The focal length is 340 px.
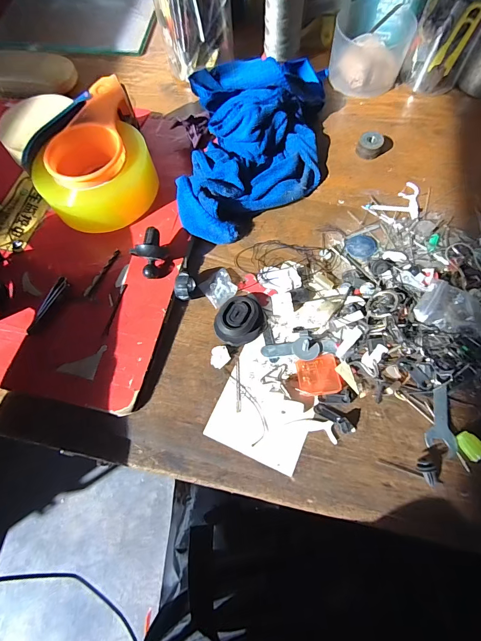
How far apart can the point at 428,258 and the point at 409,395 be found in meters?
0.15

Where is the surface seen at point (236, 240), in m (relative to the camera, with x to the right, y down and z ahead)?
(-0.005, -0.089, 0.371)

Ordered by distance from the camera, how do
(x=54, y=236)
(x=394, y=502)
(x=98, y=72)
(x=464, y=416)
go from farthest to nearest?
(x=98, y=72) > (x=54, y=236) > (x=464, y=416) > (x=394, y=502)

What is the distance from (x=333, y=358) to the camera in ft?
1.02

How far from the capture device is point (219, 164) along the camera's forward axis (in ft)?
1.20

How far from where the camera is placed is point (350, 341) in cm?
31.4

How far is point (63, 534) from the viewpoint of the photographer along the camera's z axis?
91.3cm

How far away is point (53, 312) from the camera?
1.091 feet

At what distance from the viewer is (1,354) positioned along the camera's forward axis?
32.1 centimetres

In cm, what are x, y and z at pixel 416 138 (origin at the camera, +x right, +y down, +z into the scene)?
(22.3, -22.9, 42.5)

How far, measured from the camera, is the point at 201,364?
1.044 feet

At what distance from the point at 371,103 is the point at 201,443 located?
47.5 cm

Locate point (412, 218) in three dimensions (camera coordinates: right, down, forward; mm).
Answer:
(191, -113, 373)

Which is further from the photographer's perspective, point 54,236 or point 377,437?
point 54,236

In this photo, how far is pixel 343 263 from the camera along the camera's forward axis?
0.35 m

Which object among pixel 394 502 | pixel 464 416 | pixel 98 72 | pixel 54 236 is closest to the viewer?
pixel 394 502

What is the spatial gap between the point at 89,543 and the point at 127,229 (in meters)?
0.91

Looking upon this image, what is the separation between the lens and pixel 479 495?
262mm

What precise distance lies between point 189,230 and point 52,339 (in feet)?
0.57

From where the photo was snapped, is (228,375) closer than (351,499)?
No

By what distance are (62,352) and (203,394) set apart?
0.453 feet

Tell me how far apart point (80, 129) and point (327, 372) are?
13.79 inches

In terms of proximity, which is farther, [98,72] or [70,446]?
[98,72]
